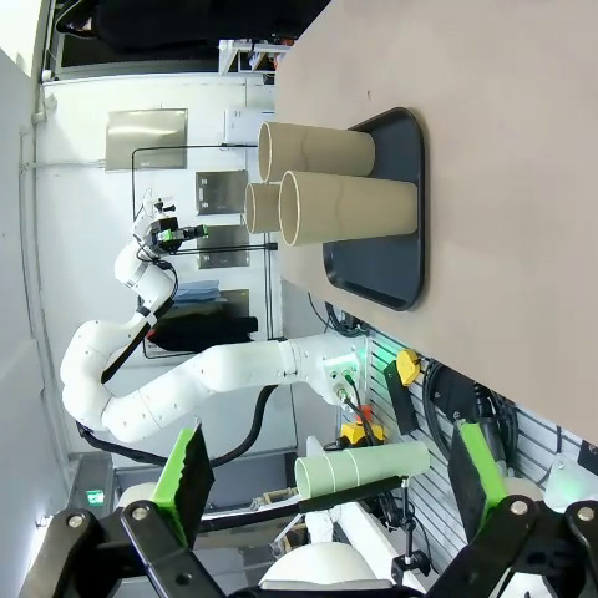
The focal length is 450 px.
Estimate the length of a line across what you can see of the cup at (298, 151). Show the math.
True span ≈ 16.8 cm
Edge pixels: (258, 151), (374, 151)
Span in pixels = 374 − 258 = 116 px
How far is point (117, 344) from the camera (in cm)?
107.2
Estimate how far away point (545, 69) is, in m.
0.314
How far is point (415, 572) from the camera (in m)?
0.813
